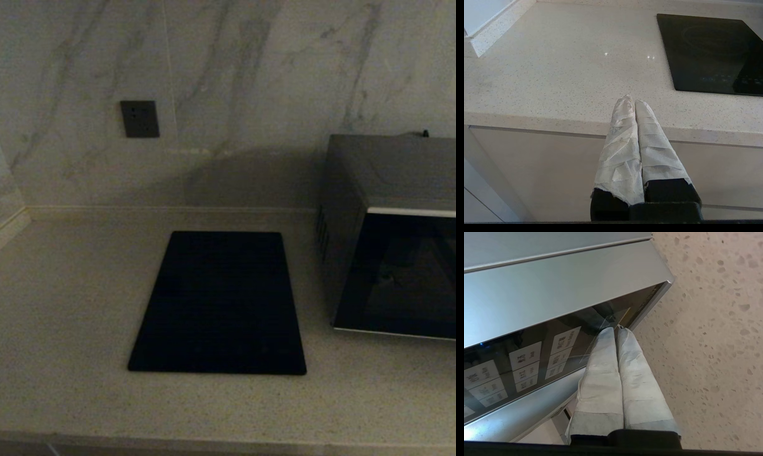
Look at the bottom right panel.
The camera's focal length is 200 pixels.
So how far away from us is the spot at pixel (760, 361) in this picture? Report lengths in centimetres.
13.6 cm
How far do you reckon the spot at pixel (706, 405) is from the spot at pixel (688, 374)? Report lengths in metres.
0.030 m
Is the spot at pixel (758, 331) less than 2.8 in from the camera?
no
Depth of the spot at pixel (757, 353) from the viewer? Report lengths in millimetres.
135 mm
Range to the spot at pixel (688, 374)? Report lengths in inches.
7.2 in
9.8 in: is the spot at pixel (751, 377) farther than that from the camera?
no
